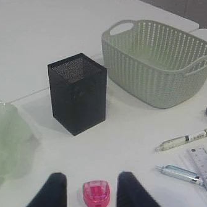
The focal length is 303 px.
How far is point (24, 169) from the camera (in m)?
0.47
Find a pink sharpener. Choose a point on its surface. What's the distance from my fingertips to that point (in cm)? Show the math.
Where the fingertips would meet: at (91, 194), depth ≈ 12.0 cm
Pink sharpener: at (96, 194), depth ≈ 40.9 cm
Forward = object depth − fingertip depth = 40.9 − 12.0 = 28.9 cm
Right of the fingertips ≈ 1.3 cm
Down from the fingertips ≈ 7.7 cm
Total distance = √(forward² + right² + down²) = √(28.9² + 1.3² + 7.7²) = 29.9 cm
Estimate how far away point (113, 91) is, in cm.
62.8
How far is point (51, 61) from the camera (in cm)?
73.2
